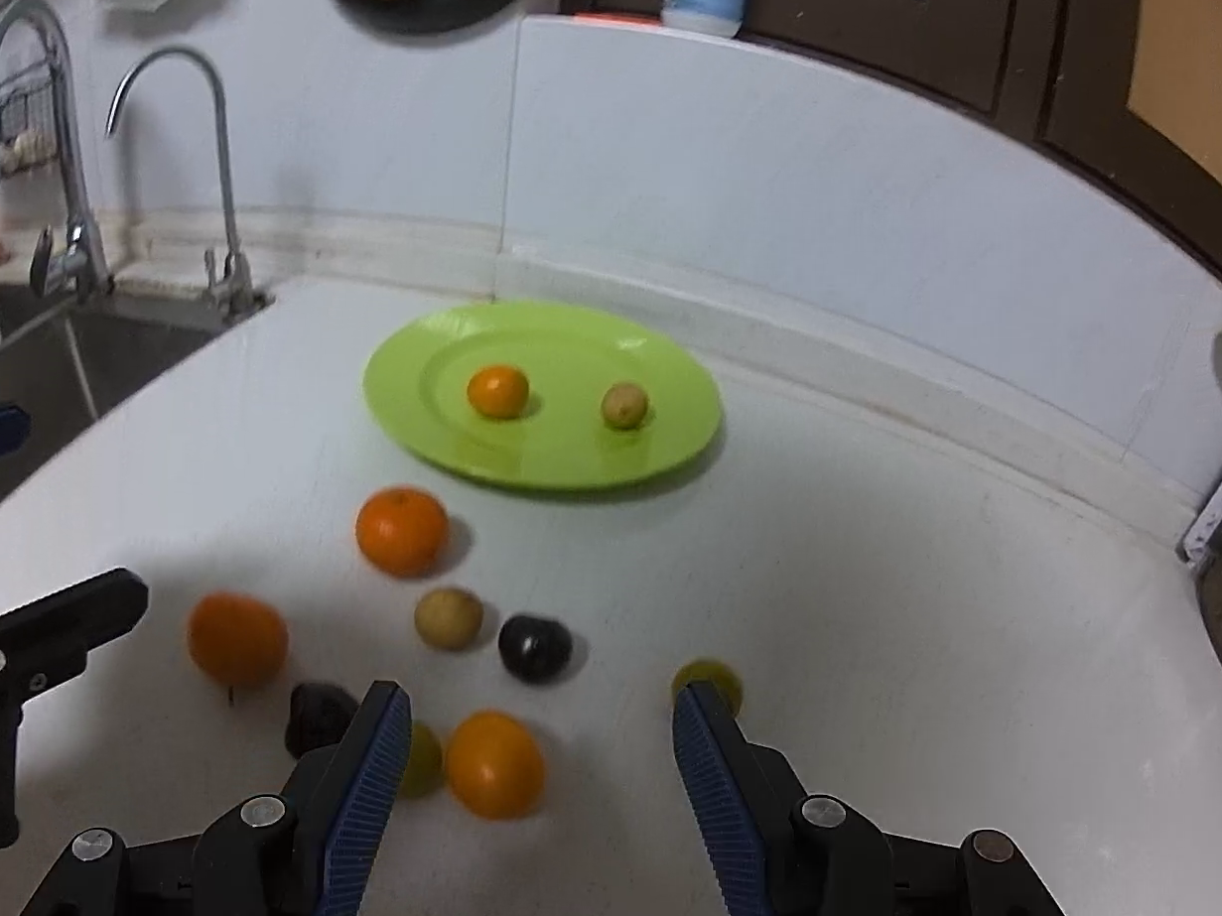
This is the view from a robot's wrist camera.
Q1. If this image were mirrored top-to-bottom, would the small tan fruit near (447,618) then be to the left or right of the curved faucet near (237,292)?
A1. Right.

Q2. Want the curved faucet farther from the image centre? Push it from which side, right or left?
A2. Right.

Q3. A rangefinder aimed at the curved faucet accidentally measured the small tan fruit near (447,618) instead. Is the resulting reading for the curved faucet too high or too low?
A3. Too low.

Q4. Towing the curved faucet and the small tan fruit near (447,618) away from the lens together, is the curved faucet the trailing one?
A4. No.

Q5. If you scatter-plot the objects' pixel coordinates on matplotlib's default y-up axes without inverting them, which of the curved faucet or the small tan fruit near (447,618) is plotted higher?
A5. The small tan fruit.

